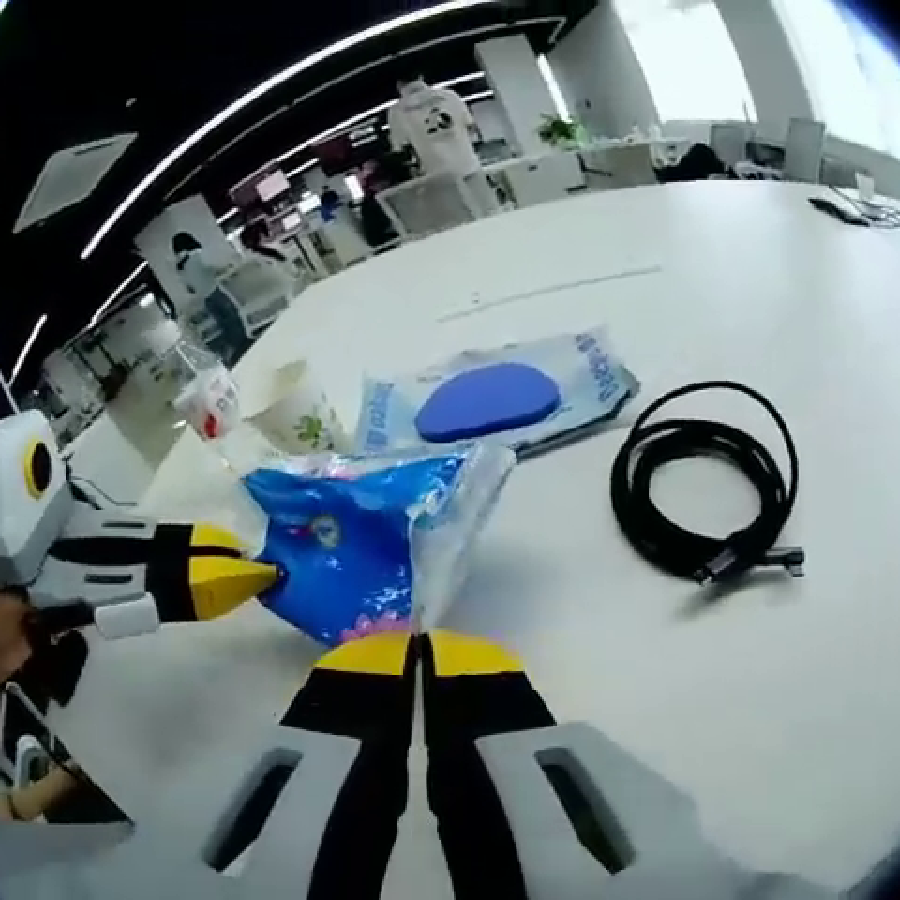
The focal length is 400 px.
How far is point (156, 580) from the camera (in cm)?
14.9
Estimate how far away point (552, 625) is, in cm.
16.9
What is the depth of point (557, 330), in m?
0.35
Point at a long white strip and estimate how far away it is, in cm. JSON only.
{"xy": [167, 160], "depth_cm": 280.4}
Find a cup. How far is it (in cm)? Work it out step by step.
Pixel: (297, 420)
Edge pixels: (267, 436), (327, 400)
Size in pixels = √((327 - 267)² + (436 - 400)²) = 70 px
Actual size ≈ 5.6 cm
Depth = focal length · actual size / size in pixels = 400 · 5.6 / 70 = 32.0 cm
